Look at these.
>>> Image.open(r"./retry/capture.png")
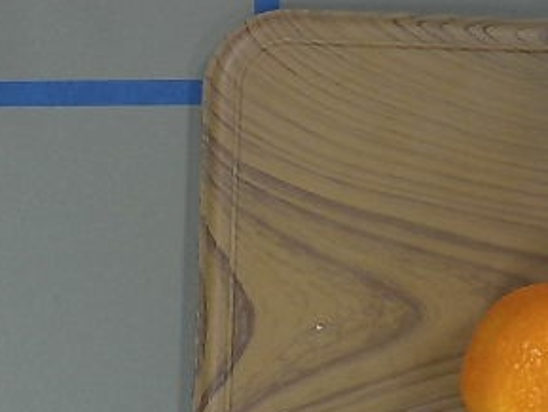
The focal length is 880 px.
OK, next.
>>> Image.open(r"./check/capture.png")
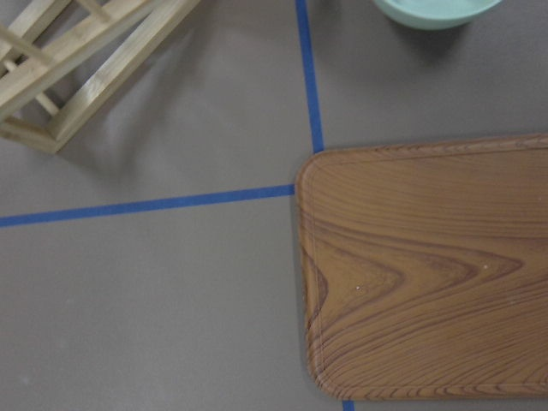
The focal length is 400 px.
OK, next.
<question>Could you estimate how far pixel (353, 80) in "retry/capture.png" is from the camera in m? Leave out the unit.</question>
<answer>0.34</answer>
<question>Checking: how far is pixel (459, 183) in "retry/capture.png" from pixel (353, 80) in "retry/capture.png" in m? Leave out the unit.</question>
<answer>0.06</answer>
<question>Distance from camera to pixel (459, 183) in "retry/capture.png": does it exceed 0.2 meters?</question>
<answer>yep</answer>
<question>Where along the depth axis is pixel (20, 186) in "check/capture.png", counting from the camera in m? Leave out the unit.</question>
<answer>0.39</answer>
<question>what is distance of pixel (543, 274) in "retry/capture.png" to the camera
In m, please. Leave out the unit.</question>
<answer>0.34</answer>
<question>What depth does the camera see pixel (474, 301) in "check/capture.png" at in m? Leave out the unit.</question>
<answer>0.33</answer>
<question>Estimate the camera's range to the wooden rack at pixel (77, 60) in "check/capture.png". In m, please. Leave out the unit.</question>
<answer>0.32</answer>
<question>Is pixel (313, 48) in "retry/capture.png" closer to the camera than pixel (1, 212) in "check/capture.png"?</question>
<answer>yep</answer>
